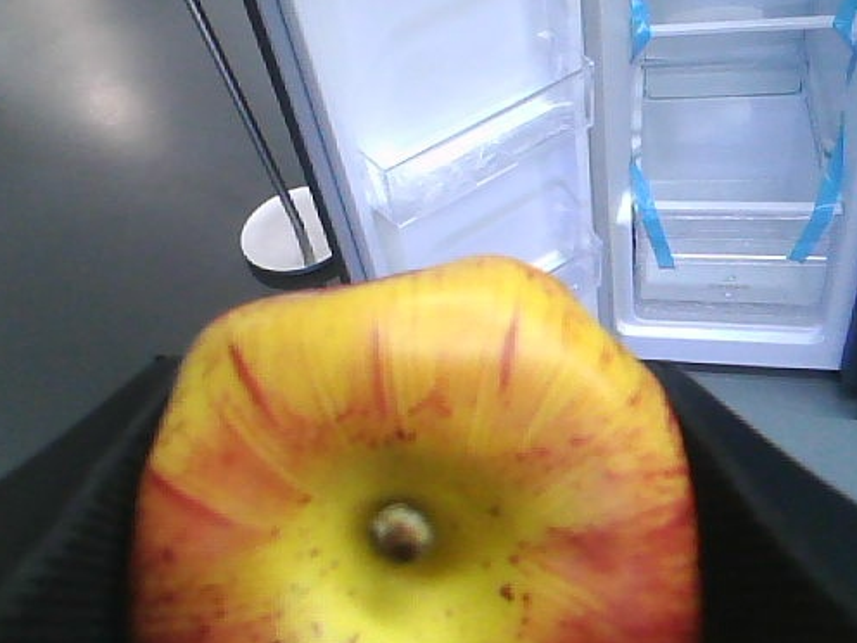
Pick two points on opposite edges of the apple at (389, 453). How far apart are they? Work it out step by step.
True size ≈ 5.6 cm
Edges: (151, 453), (683, 453)
Apparent size = 683 - 151 = 532 px
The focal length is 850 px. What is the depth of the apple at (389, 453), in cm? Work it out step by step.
Depth = focal length · true size / apparent size = 850 · 5.6 / 532 = 8.9 cm
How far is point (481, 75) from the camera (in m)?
0.951
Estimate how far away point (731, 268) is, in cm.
138.9
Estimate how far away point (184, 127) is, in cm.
240.7
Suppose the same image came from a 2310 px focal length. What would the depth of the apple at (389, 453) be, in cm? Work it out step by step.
Depth = focal length · true size / apparent size = 2310 · 5.6 / 532 = 24.3 cm
